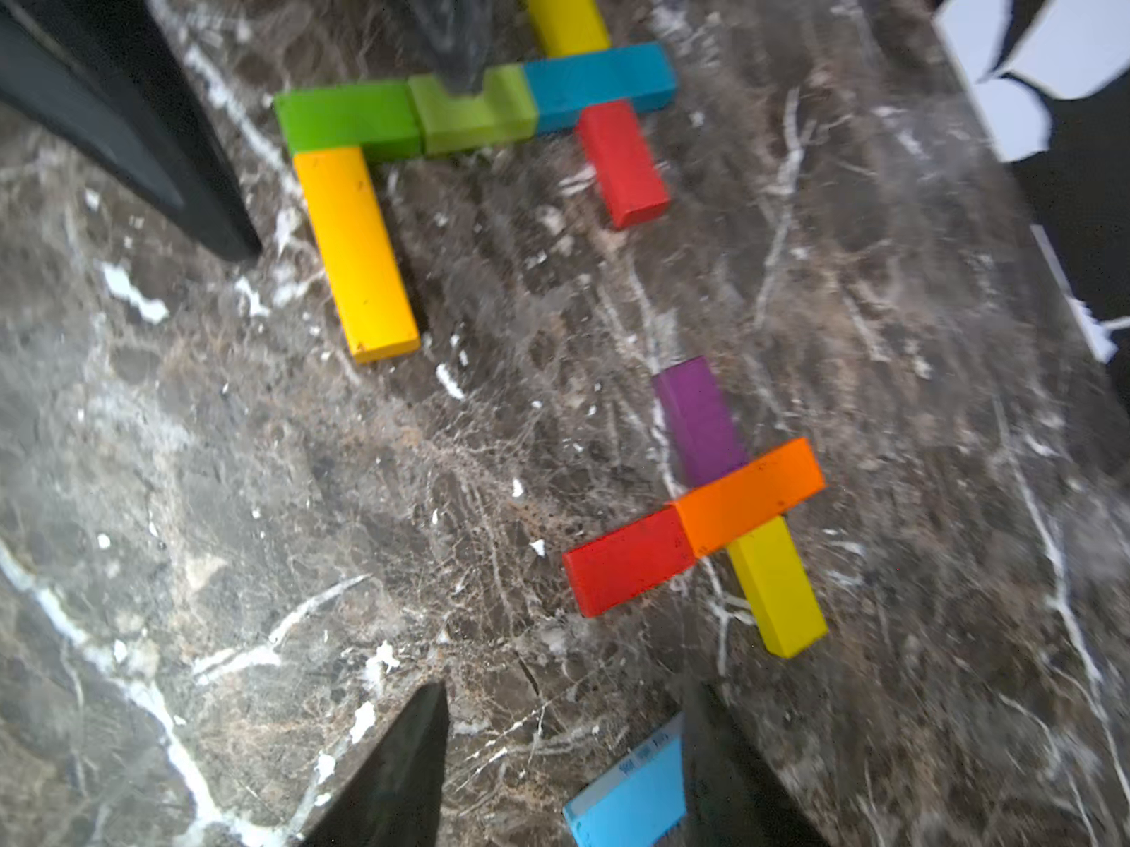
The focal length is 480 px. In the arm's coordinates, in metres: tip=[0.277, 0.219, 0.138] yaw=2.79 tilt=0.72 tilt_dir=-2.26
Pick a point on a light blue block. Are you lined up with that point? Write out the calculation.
Light blue block: at (629, 799)
Where the gripper would land if lowered vertically: (479, 615)
Offset right in the image: about 0.067 m
Offset up in the image: about -0.072 m
Image right, in the arm's axes = (cos(yaw), sin(yaw)) = (cos(2.79), sin(2.79)) = (-0.939, 0.344)
Image up, in the arm's axes = (-sin(yaw), cos(yaw)) = (-0.344, -0.939)
Move = offset right * image right + offset up * image up = 0.067 * (-0.939, 0.344) + (-0.072) * (-0.344, -0.939) = (-0.038, 0.091) m
Target = tip + move = (0.277, 0.219) + (-0.038, 0.091) = (0.239, 0.310) m
Distance to move = sqrt((-0.038)^2 + 0.091^2) = 0.099 m
Lined up (within 0.02 m)? 0.099 >= 0.02, so no
